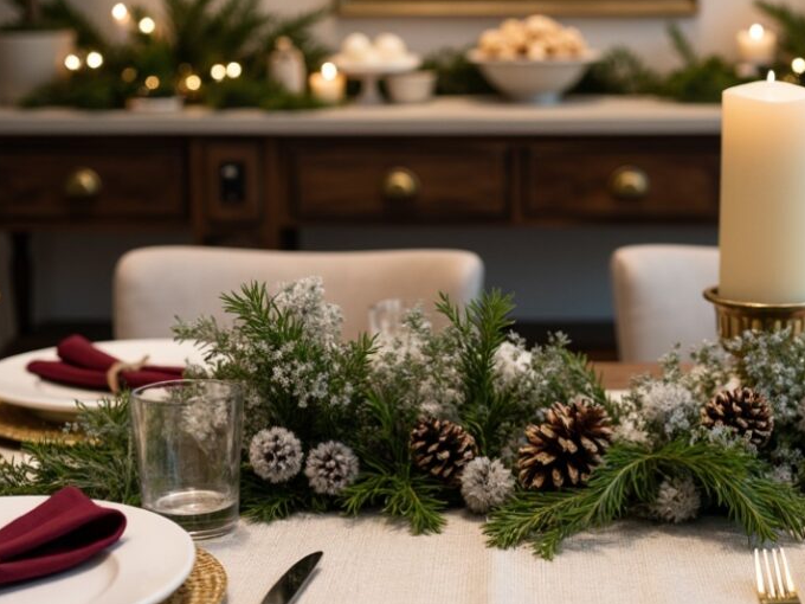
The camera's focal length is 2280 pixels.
How far away does the glass tumbler at 190,451 sit from the point where this was shot?
A. 2.44 metres
B. 1.59 metres
B
Which one is closer to the lens, the spot at 269,466 or the white dinner plate at 72,397, in this image?
A. the spot at 269,466
B. the white dinner plate at 72,397
A
Now find how far the glass tumbler at 190,451 is from the spot at 353,514.
A. 0.13 metres
B. 0.26 metres
A
What's the depth of the spot at 442,424 in this frame?
A. 2.60 metres
B. 1.06 metres
C. 1.66 metres
D. 4.07 metres
C
Depth of the spot at 353,514 from the viewer?
A. 2.69 metres
B. 1.65 metres
B
Estimate the distance from the camera to the spot at 315,371.
A. 3.24 metres
B. 6.30 metres
C. 1.66 metres
C
what is distance between the spot at 442,424 and the white dinner plate at 72,397
A. 0.88 metres
B. 0.20 metres
C. 0.42 metres
C
If you measured straight from the spot at 315,371 to the spot at 269,466 with a ruler, what would you get?
A. 0.11 metres
B. 0.08 metres
C. 0.15 metres
D. 0.22 metres
B
